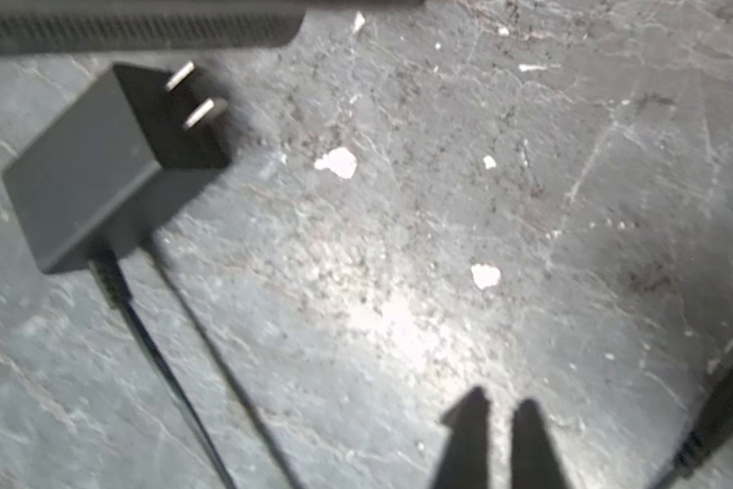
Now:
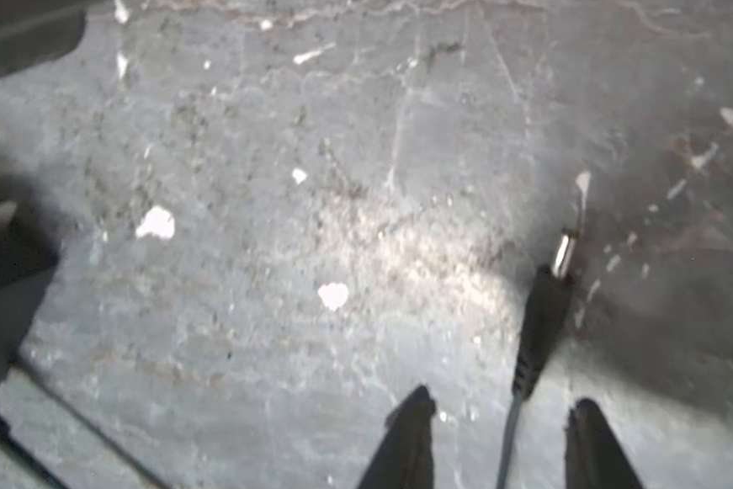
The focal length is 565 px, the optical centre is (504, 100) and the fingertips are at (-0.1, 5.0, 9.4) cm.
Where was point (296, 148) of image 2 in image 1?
[495, 139]
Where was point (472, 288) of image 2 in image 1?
[619, 308]
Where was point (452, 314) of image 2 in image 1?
[593, 326]
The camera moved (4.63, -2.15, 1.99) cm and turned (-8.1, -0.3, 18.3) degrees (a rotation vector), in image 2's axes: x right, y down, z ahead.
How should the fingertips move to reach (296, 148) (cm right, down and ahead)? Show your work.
In image 1: (495, 139)
Lens distortion: small
Without the rotation = (495, 139) rotated by (8.1, 0.3, -18.3) degrees = (498, 61)
Disparity in x = 498 − 296 = 202 px
Pixels from centre = 498 − 504 = -6 px
Depth = (focal length × move right − pixels from centre × move ahead) ÷ disparity = (565 × 4.63 − (-6) × 1.99) ÷ 202 = (2615.95 − (-11.94)) ÷ 202 = 2627.89 ÷ 202 = 13.0 cm
Right of the camera = (x − centre x) × depth ÷ focal length = (296 − 504) × 13.0 ÷ 565 = -4.8 cm
Down from the camera = (y − centre y) × depth ÷ focal length = (148 − 100) × 13.0 ÷ 565 = 1.1 cm
From the fingertips = (right, down, depth) − fingertips = (-4.8, 1.1, 13.0) − (-0.1, 5.0, 9.4) = (-4.7, -3.9, 3.6) cm
Between the fingers? no
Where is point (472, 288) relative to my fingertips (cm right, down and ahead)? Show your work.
In image 1: (619, 308)
Lens distortion: small
Without the rotation = (619, 308) rotated by (8.1, 0.3, -18.3) degrees = (663, 178)
Disparity in x = 663 − 472 = 191 px
Pixels from centre = 663 − 504 = 159 px
Depth = (focal length × move right − pixels from centre × move ahead) ÷ disparity = (565 × 4.63 − 159 × 1.99) ÷ 191 = (2615.95 − 316.41) ÷ 191 = 2299.54 ÷ 191 = 12.0 cm
Right of the camera ≈ -0.7 cm
Down from the camera ≈ 3.7 cm
From the fingertips = (right, down, depth) − fingertips = (-0.7, 3.7, 12.0) − (-0.1, 5.0, 9.4) = (-0.6, -1.3, 2.6) cm
Between the fingers? no
